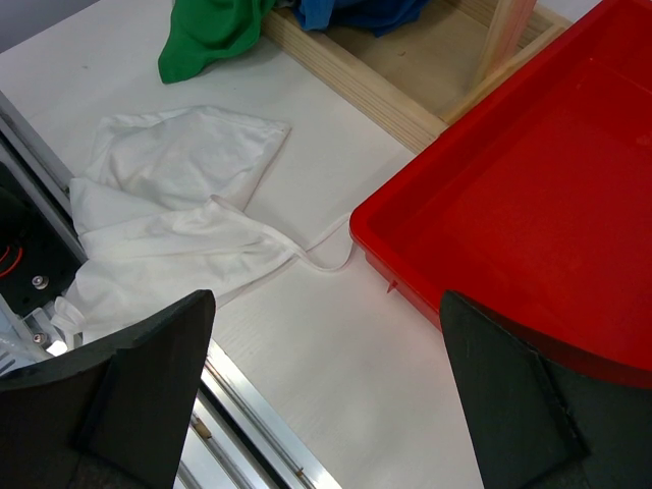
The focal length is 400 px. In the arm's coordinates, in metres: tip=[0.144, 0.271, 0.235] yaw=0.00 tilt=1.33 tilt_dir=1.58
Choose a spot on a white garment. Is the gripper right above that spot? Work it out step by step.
White garment: at (161, 239)
Spot straight below the gripper: (340, 383)
Offset right in the image: about -0.168 m
Offset up in the image: about 0.128 m
Image right, in the arm's axes = (cos(yaw), sin(yaw)) = (cos(0.00), sin(0.00)) = (1.000, 0.000)
Image up, in the arm's axes = (-sin(yaw), cos(yaw)) = (0.000, 1.000)
Move = offset right * image right + offset up * image up = -0.168 * (1.000, 0.000) + 0.128 * (0.000, 1.000) = (-0.168, 0.128) m
Goal = tip + move = (0.144, 0.271) + (-0.168, 0.128) = (-0.024, 0.399) m
Length of the move = sqrt((-0.168)^2 + 0.128^2) = 0.211 m
Lined up (within 0.02 m)? 0.211 >= 0.02, so no
